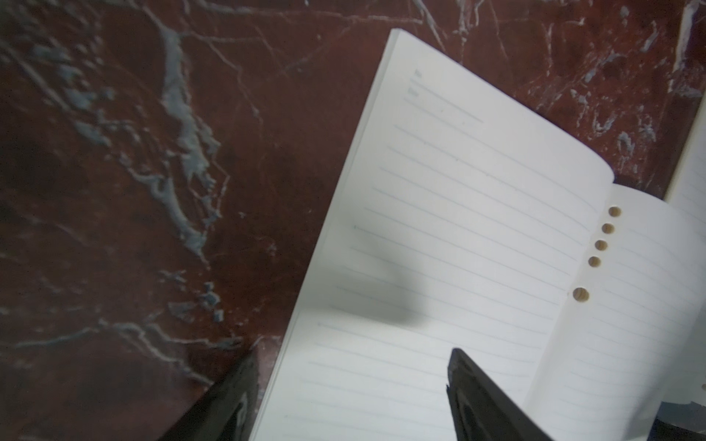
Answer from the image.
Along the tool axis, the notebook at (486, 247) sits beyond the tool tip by 39 mm.
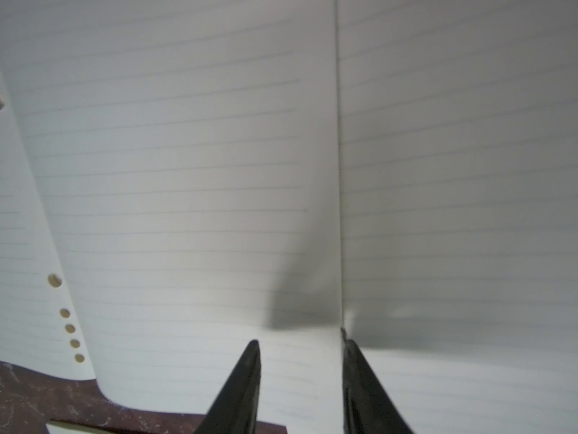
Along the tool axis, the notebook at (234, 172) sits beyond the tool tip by 26 mm.
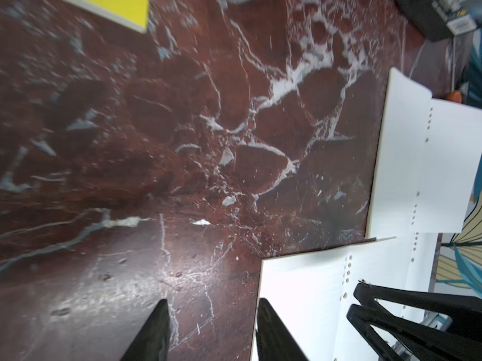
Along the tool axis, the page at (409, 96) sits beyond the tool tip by 267 mm.
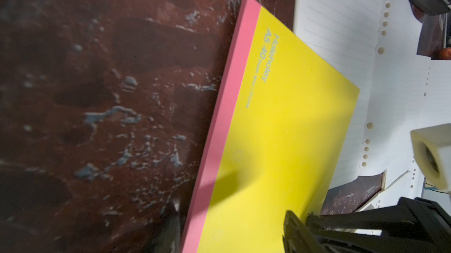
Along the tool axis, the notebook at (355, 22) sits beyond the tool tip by 129 mm.
